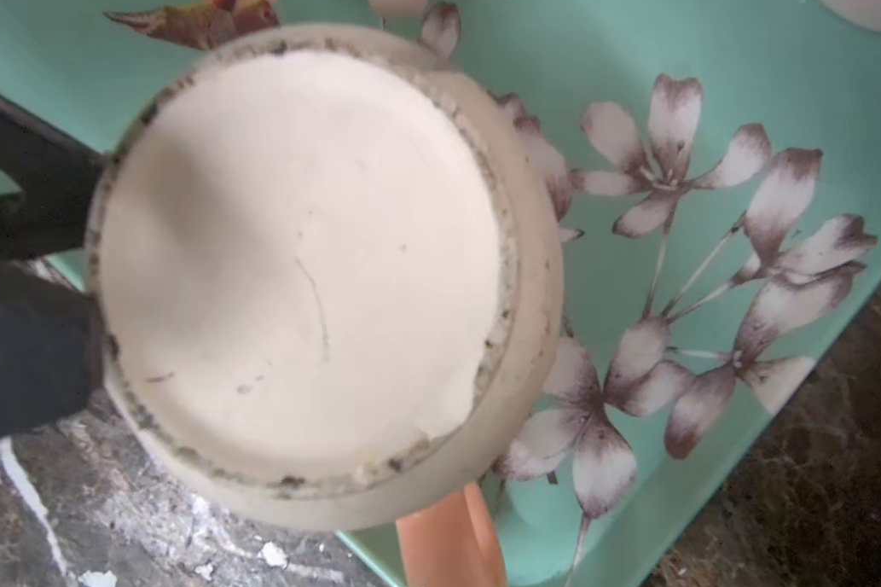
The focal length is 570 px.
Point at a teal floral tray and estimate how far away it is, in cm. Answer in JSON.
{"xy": [745, 147], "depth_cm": 18.2}
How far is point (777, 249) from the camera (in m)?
0.181
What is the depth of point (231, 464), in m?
0.089
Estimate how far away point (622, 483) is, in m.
0.179
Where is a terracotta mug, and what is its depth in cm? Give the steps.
Location: (324, 239)
Endpoints: (274, 523), (373, 31)
Span in pixels = √((373 - 274)² + (523 - 31)²) = 502 px
Actual span ≈ 7.5 cm
Distance from the camera = focal length × actual span / span in pixels = 570 × 7.5 / 502 = 8.5 cm
